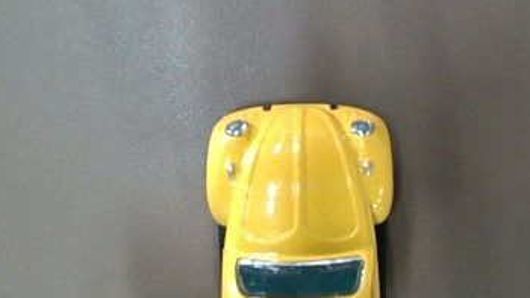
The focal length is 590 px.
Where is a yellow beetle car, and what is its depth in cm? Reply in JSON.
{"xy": [300, 283], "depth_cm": 13.3}
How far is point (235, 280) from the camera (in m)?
0.135
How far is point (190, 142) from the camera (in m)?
0.162
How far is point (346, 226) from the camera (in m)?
0.136
